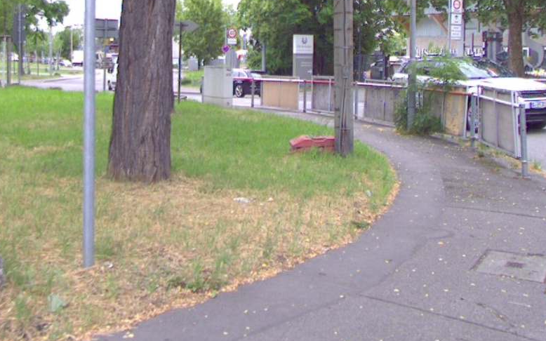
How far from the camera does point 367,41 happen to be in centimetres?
4942

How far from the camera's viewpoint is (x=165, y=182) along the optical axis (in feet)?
24.6

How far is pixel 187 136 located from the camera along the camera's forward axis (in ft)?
37.6

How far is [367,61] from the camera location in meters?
46.9

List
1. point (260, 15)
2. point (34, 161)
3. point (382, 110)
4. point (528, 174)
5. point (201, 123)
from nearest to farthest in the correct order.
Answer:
point (34, 161) → point (528, 174) → point (201, 123) → point (382, 110) → point (260, 15)

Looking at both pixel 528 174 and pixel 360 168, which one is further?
pixel 528 174

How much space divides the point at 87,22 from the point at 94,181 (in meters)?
3.17

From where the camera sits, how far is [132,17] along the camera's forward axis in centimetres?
702

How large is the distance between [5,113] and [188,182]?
8395 mm

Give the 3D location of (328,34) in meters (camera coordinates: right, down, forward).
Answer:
(3.40, -8.05, 42.66)

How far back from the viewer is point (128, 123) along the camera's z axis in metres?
7.38

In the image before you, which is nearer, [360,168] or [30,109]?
[360,168]

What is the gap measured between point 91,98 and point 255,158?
5.01 meters

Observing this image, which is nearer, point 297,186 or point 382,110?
point 297,186

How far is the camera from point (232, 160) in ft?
30.0

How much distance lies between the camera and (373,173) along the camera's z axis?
8.99m

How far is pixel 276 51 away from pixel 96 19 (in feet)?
137

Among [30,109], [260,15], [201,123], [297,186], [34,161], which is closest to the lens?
[297,186]

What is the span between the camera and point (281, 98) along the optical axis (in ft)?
67.8

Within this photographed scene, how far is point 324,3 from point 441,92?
3109cm

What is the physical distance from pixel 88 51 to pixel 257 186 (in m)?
3.53

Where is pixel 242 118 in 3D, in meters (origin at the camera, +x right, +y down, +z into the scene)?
(-0.63, -1.02, 14.35)

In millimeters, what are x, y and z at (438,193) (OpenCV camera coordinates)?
(1864, 226, 8329)
